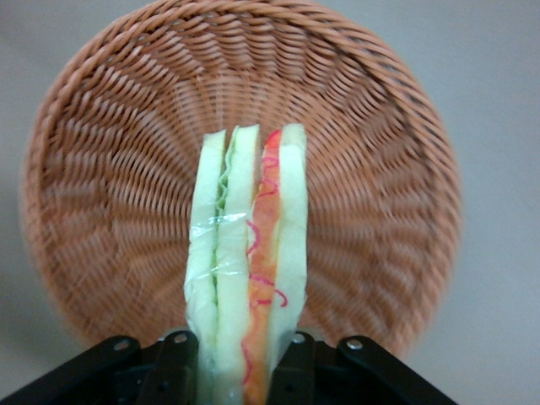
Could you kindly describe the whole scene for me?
A round, reddish-brown wicker basket sits on a plain grey surface. In front of it, a black two-fingered gripper holds what looks like a sandwich in clear wrapping, with pale layers, a green frilly edge and an orange-red filling. The image is slightly blurry.
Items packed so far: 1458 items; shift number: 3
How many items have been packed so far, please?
1458 items
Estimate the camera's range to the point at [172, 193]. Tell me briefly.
The depth is 26.0 cm.
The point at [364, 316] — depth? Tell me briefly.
Somewhere near 25.1 cm.
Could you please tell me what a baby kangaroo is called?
A joey
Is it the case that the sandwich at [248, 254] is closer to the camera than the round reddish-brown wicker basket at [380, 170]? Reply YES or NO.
YES
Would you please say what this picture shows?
A black gripper is holding a wrapped sandwich over a round woven basket.
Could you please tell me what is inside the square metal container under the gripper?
It's a round wicker basket, and it looks empty.
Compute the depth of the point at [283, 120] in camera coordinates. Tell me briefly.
Its depth is about 24.1 cm.
